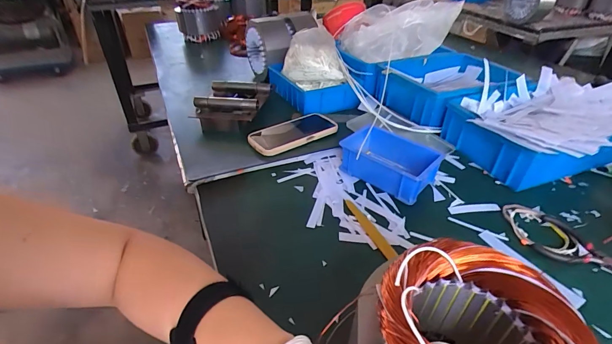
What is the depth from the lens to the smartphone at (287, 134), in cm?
65.4
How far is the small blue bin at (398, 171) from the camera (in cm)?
55.4
